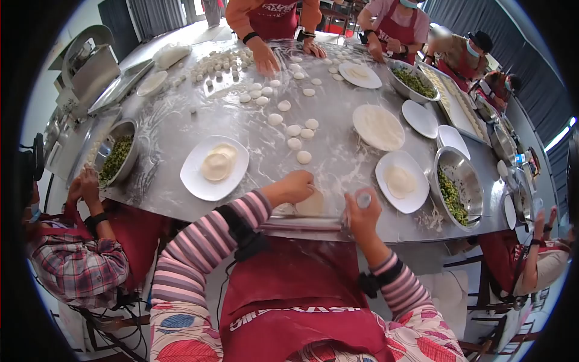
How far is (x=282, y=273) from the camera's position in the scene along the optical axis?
0.40 m

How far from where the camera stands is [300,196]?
0.37m

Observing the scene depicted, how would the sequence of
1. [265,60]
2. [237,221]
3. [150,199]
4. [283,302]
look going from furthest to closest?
[265,60], [150,199], [283,302], [237,221]

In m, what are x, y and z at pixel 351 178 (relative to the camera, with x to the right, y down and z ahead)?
(0.139, -0.012, 0.481)

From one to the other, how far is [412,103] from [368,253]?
0.65m

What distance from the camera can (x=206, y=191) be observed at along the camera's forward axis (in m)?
0.42

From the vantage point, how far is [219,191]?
16.90 inches

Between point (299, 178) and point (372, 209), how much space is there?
0.514 ft

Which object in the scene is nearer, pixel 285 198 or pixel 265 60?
pixel 285 198

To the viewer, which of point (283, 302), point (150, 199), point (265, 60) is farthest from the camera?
point (265, 60)

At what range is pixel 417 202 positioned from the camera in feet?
1.50

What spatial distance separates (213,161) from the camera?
44.5 cm

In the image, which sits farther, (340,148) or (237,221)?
(340,148)

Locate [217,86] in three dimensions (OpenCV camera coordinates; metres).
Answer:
(-0.322, -0.380, 0.608)

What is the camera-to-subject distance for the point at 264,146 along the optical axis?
0.50 m

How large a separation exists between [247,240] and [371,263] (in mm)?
251

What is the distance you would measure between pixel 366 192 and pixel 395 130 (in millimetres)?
304

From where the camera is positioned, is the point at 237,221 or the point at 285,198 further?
the point at 285,198

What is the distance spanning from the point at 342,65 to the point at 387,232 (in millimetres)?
691

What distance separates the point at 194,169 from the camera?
1.451 ft

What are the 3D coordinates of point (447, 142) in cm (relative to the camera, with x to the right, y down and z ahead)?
(57.9, -15.7, 53.7)

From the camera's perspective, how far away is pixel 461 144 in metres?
0.54

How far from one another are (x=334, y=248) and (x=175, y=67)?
115.7 centimetres
